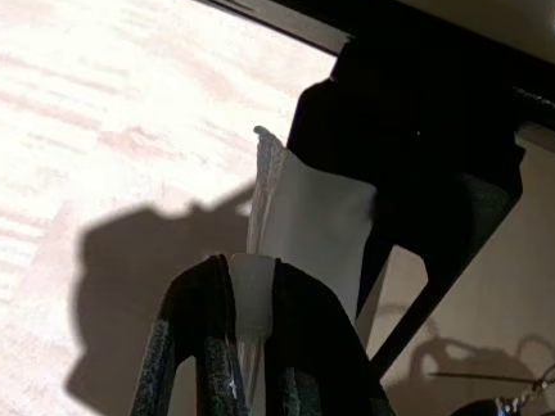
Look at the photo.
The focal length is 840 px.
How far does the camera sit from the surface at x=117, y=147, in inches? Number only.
12.9

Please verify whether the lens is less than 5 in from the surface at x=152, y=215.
No.

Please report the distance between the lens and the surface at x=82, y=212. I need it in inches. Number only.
12.1

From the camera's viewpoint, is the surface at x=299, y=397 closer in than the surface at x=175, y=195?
Yes.

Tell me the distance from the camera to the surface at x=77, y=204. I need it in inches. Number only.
12.1

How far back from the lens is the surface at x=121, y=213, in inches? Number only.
12.2

